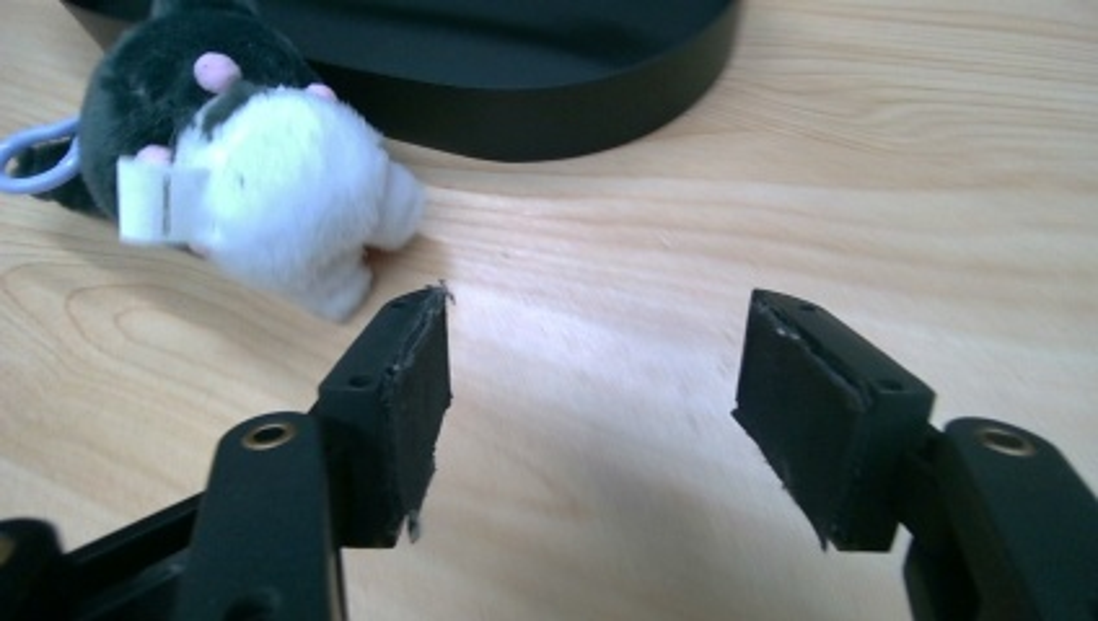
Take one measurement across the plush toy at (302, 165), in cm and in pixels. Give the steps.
Actual size ≈ 9.3 cm
Edges: (92, 84), (421, 211)
Size in the image = √((421 - 92)² + (211 - 84)²) = 353 px
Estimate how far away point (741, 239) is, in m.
0.166
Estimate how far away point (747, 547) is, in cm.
12.5
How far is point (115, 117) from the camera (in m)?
0.145
